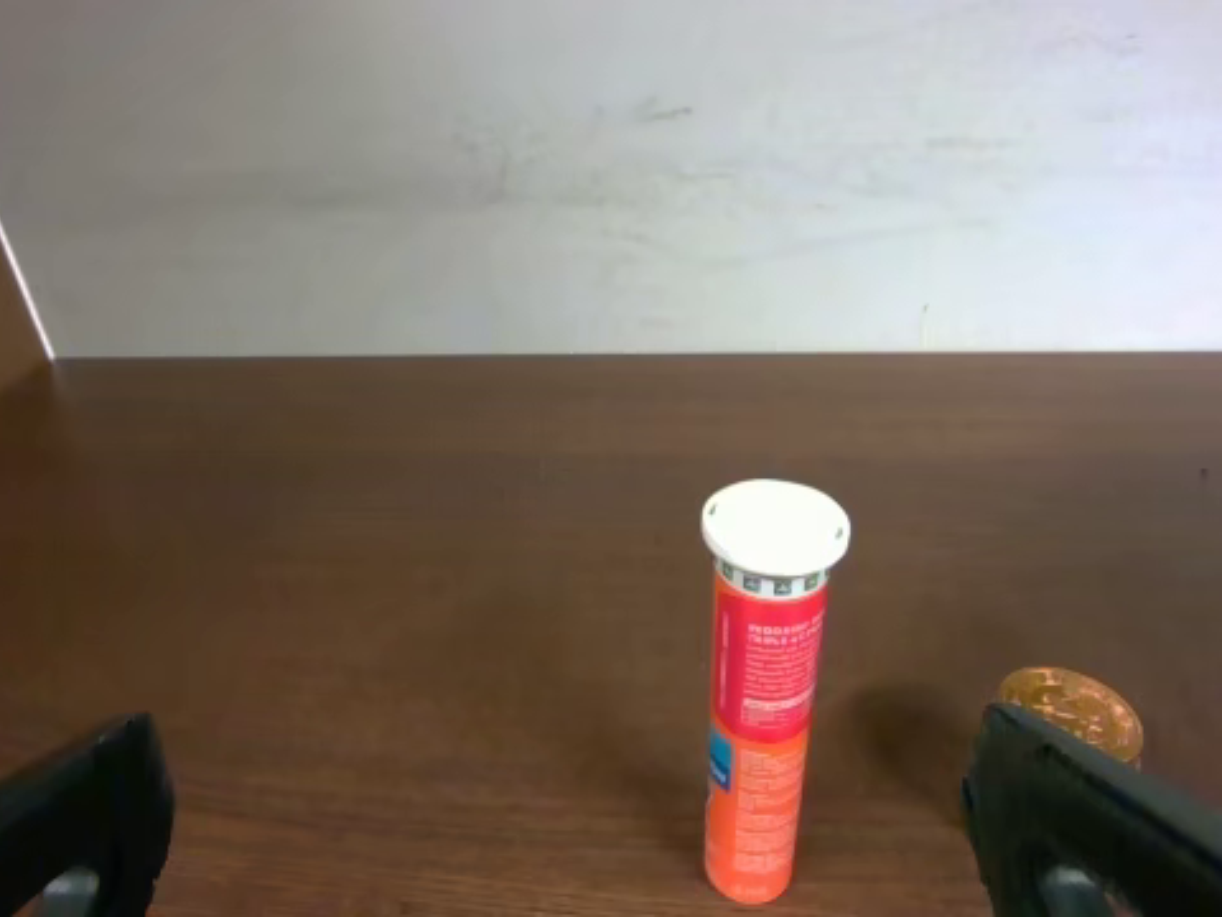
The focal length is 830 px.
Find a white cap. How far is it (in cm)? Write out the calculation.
Location: (772, 523)
Opposite edges: (705, 517), (848, 538)
Span in the image = √((848 − 705)² + (538 − 517)²) = 145 px
Actual span ≈ 3.2 cm
Distance from the camera = focal length × actual span ÷ span in the image = 830 × 3.2 ÷ 145 = 18.3 cm
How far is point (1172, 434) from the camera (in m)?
0.478
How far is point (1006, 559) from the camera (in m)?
0.392
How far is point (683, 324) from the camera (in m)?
0.615
